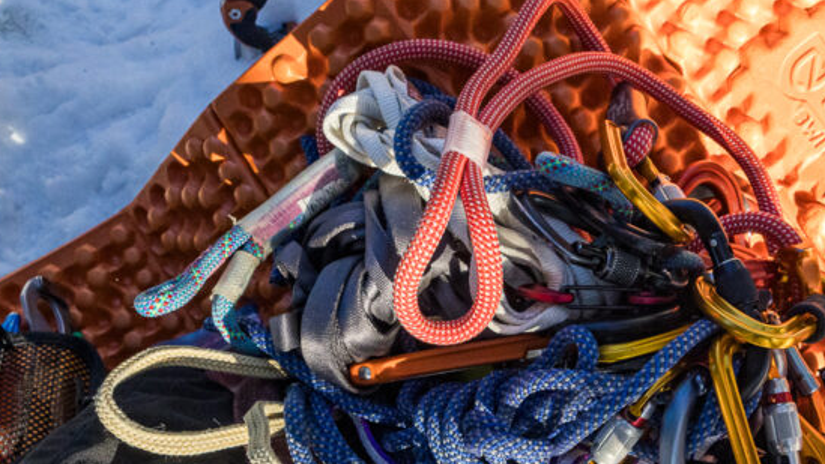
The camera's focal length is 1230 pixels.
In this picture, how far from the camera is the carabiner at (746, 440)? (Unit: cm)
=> 54.6 cm
